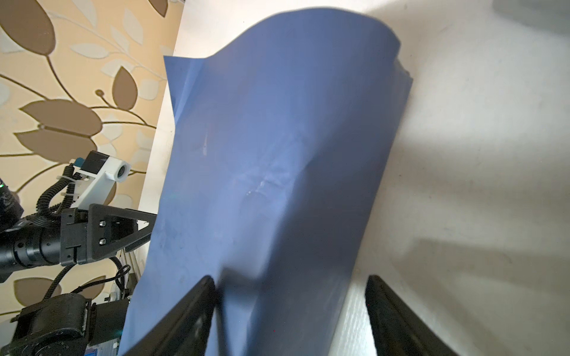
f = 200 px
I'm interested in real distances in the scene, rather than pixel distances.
Straight-line distance, the point at (197, 332) to the point at (182, 122): 147 mm.
The point at (464, 338) is at a depth of 89 mm.
The distance between the lens and the point at (80, 193) is 279 mm.
From the look of it, the point at (182, 122) is 170 mm from the camera.
From where the picture was taken, the point at (93, 222) is about 251 mm away.
The real-world distance between the point at (464, 338) and the point at (80, 193) is approximately 422 mm.
Seen from the camera, the point at (455, 95) lies at a depth of 103 mm.
The distance separating the point at (93, 222) and the point at (350, 269) is roughly 313 mm.
